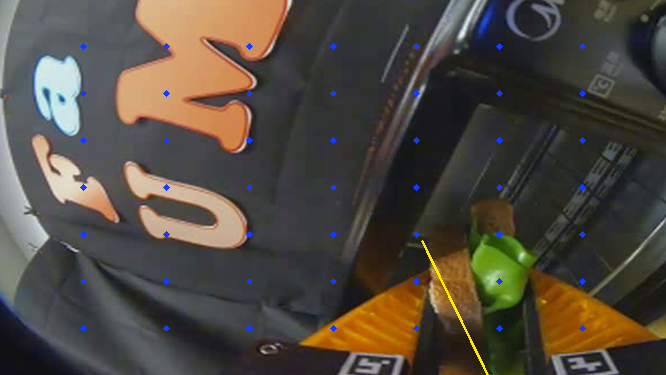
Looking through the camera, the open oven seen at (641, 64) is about 2.9 inches away.
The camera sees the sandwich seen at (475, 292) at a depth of 4.2 inches.
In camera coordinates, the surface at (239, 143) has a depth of 26.7 inches.
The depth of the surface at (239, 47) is 22.0 inches.
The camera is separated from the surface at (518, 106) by 3.7 inches.
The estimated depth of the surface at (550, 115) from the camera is 3.7 inches.
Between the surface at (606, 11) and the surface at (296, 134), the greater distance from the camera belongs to the surface at (296, 134).
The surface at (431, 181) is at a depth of 4.8 inches.
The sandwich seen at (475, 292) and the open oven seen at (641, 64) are 3.8 inches apart.
